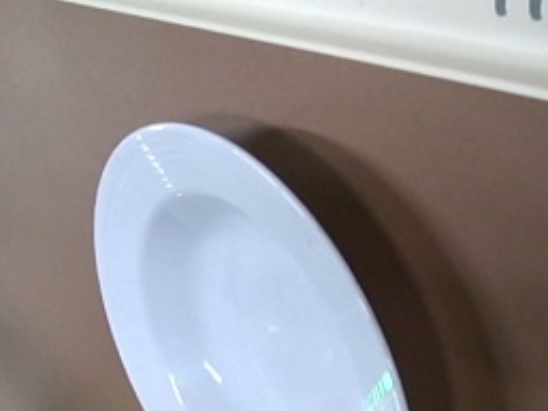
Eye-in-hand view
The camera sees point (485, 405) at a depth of 295 mm.
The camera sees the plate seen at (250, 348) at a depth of 399 mm.
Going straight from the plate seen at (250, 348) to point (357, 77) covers 156 mm.
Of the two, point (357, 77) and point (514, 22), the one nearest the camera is point (514, 22).
